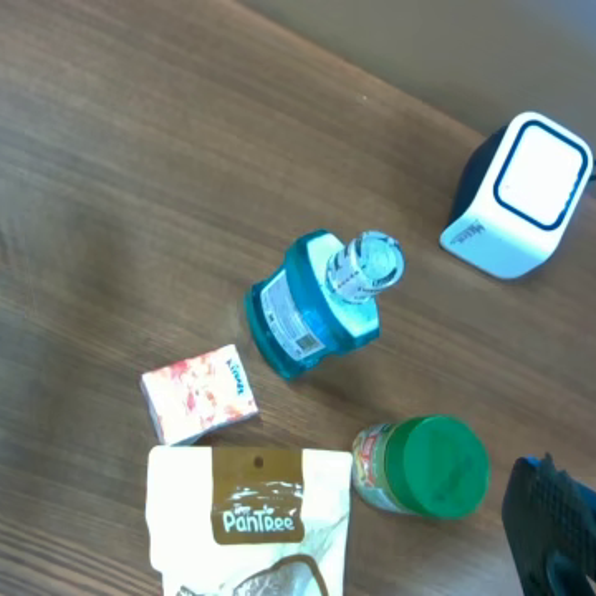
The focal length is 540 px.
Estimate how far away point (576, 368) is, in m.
0.512
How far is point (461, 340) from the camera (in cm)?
48.6
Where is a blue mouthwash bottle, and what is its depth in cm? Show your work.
Pixel: (312, 303)
Opposite edges: (301, 237), (352, 349)
Apparent size = √((352 - 301)² + (349 - 237)²) = 123 px
True size ≈ 7.3 cm
Distance = focal length × true size / apparent size = 540 × 7.3 / 123 = 32.0 cm
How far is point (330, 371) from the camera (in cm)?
44.4
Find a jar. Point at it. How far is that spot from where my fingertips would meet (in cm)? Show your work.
Where the fingertips would meet: pixel (232, 488), depth ≈ 9.5 cm
Jar: pixel (422, 464), depth ≈ 35.0 cm
Ahead = object depth - fingertip depth = 35.0 - 9.5 = 25.5 cm
Right of the fingertips ≈ 12.2 cm
Down from the fingertips ≈ 7.5 cm
Distance = √(ahead² + right² + down²) = √(25.5² + 12.2² + 7.5²) = 29.2 cm
